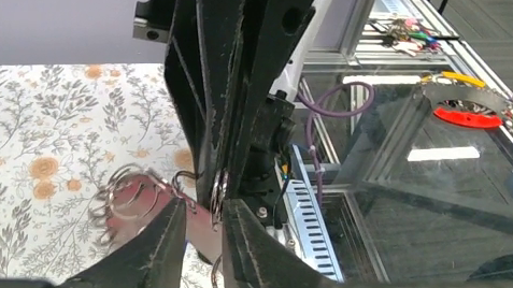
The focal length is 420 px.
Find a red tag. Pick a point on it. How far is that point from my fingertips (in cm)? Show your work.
Where the fingertips would meet: at (200, 207), depth ≈ 14.9 cm
Red tag: at (465, 119), depth ≈ 71.6 cm
Forward = object depth − fingertip depth = 71.6 − 14.9 = 56.7 cm
Right of the fingertips ≈ 44.3 cm
Down from the fingertips ≈ -7.9 cm
Total distance = √(forward² + right² + down²) = √(56.7² + 44.3² + (-7.9)²) = 72.4 cm
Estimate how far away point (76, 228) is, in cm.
52.6
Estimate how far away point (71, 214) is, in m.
0.54
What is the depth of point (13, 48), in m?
0.77
